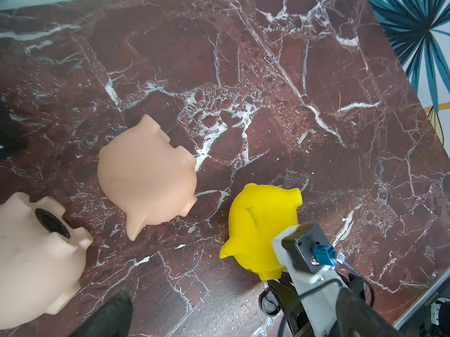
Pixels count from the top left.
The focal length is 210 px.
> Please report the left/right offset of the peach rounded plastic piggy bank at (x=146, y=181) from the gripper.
left 9.1cm
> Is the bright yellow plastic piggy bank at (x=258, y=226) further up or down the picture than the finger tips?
up
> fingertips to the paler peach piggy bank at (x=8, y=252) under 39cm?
yes
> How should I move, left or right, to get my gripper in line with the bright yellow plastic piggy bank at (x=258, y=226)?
right
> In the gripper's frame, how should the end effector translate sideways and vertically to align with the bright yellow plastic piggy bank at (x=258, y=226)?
right 3.1cm and down 7.6cm
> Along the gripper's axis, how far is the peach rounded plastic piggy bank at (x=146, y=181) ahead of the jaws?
around 13.3cm
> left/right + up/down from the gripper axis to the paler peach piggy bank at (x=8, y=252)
left 19.8cm and down 4.8cm
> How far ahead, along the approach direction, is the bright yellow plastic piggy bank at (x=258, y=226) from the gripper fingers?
around 14.2cm
